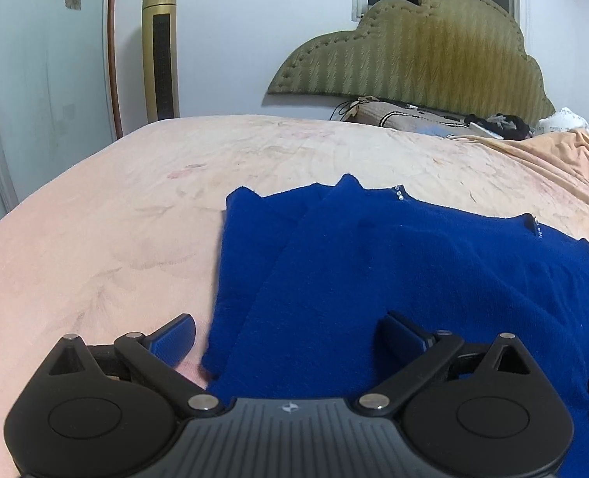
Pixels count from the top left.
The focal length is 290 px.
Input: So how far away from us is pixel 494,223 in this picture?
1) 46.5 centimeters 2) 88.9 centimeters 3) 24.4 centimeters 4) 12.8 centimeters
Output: 3
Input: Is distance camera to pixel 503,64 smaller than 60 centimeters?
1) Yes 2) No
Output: 2
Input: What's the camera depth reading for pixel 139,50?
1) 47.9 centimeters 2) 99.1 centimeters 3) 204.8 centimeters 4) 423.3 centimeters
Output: 2
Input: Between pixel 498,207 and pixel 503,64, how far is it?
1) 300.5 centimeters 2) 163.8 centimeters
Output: 2
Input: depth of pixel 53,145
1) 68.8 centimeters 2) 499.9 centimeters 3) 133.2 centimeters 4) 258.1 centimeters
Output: 1
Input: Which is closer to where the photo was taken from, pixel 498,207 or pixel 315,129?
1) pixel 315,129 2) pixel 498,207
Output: 2
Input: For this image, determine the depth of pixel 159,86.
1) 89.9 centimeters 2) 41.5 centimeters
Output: 1
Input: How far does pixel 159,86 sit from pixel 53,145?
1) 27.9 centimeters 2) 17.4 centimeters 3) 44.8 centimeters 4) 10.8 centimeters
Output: 3
